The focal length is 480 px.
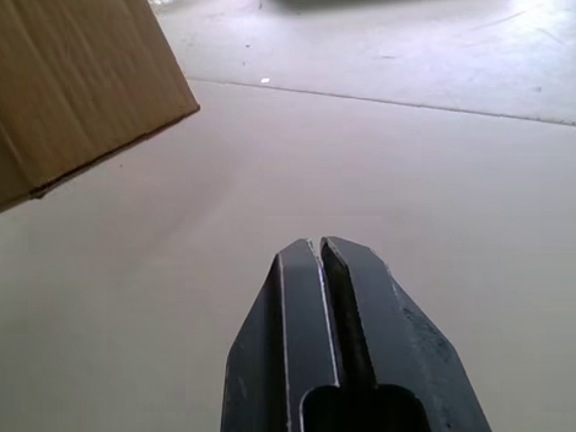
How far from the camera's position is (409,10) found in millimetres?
394

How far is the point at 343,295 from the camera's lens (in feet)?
0.24

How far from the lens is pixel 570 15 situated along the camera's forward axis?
12.94 inches

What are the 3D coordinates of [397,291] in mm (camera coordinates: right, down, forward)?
(17, 12, 73)

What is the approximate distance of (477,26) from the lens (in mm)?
341

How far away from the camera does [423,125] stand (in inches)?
9.68

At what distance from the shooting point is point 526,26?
0.33m

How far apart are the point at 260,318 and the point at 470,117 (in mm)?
210

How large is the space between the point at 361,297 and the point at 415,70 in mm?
261

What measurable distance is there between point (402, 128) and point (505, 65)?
90mm

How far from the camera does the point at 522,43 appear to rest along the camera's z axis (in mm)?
306

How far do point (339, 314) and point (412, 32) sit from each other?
1.086 ft

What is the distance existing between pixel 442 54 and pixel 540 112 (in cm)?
9.6

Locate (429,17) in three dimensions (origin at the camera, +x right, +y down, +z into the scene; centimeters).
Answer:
(10.8, -15.1, 37.2)

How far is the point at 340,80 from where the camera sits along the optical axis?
312mm

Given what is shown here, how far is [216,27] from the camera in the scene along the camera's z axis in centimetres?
46.0

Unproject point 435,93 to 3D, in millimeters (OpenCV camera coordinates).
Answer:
(83, -68, 272)

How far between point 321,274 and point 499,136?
0.595 ft
